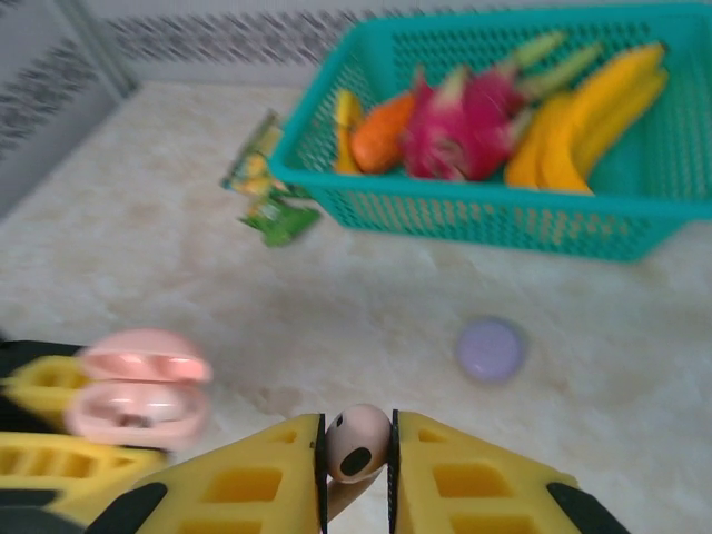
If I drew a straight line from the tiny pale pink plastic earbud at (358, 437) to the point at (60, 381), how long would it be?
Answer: 160 millimetres
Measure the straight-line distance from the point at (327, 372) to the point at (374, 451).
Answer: 290 millimetres
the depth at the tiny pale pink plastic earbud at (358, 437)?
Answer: 84 millimetres
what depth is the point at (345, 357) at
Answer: 373 millimetres
